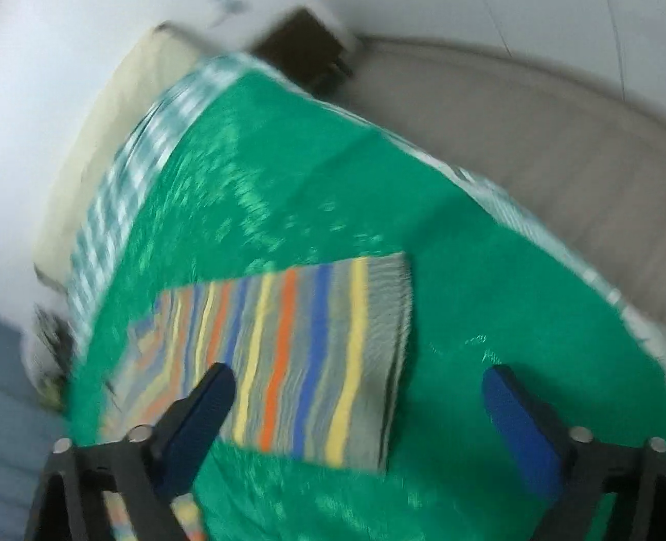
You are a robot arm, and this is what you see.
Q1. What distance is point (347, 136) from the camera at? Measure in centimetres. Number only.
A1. 22.3

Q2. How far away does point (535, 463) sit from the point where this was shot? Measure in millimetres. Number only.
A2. 58

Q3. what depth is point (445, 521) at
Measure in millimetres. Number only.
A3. 84

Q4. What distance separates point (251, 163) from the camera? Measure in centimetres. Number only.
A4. 29.9

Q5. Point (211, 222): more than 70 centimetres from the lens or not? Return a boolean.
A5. false

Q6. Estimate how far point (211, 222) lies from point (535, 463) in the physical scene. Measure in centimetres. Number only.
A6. 31.9

